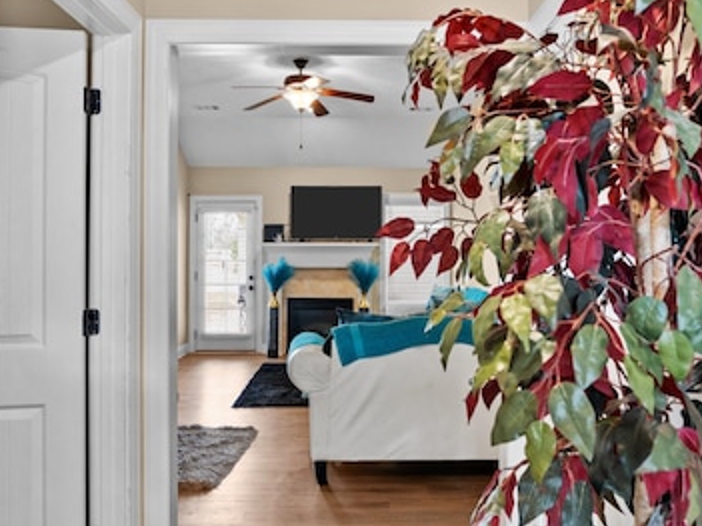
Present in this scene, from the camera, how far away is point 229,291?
28.8 ft

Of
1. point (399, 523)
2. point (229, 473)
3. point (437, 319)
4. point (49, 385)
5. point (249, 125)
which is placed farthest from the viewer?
point (249, 125)

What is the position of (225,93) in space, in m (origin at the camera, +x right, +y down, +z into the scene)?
(-1.20, -1.63, 6.56)

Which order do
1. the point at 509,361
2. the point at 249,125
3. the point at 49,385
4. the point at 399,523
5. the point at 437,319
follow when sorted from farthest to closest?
the point at 249,125, the point at 399,523, the point at 49,385, the point at 437,319, the point at 509,361

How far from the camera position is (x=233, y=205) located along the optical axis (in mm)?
8760

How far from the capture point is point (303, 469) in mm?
4222

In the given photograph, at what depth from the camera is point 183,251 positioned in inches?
338

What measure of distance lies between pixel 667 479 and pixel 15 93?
7.46ft

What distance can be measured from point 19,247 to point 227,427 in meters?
3.13

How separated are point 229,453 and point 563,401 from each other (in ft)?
13.4

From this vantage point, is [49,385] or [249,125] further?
[249,125]

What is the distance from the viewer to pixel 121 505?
239 cm

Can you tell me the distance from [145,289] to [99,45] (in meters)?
0.86

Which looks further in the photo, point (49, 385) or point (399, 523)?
point (399, 523)

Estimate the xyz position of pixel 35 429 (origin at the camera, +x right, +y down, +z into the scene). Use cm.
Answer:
(-104, 55, 232)

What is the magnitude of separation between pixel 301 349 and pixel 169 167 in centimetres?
174

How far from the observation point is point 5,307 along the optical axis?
2.30m

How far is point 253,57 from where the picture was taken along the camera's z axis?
17.5 feet

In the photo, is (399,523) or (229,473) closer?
(399,523)

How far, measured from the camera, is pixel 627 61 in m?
0.91

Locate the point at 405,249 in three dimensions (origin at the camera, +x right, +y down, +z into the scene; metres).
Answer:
(0.08, -0.02, 1.07)

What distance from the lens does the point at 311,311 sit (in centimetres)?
850

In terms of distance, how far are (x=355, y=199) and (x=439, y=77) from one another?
7.59 metres
